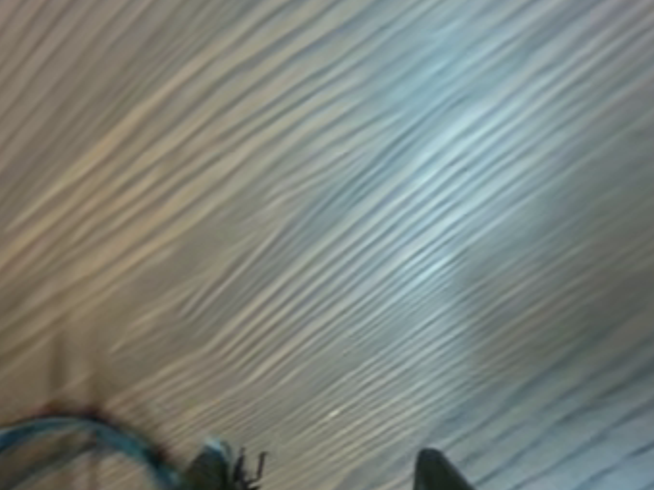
In this picture, how far from the camera is pixel (143,161) (mm)? Answer in JSON.

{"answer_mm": 250}

In this picture, how far from the camera is pixel (627,240) (mm)? Answer in JSON.

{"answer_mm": 198}

does pixel (367,188) sit further than 400 mm away from the lens
Answer in JSON.

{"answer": false}

What depth would a depth sensor at the camera report for pixel (282,114) (mm)? Answer in JSON.

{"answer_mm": 230}

Report the depth value at pixel (244,24). Give it in mm. Answer in JSON.

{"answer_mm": 231}

If I drew a straight line from pixel (41,22) to pixel (367,188), how long would it be (mm)? Answer in JSON.

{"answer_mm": 154}

Tell me how far into the scene pixel (41,22) sits, measured from the camera. Give it in mm. Answer in JSON.

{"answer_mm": 259}

Give me the depth of pixel (203,413). Give it in mm. Answer in JSON.

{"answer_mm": 253}

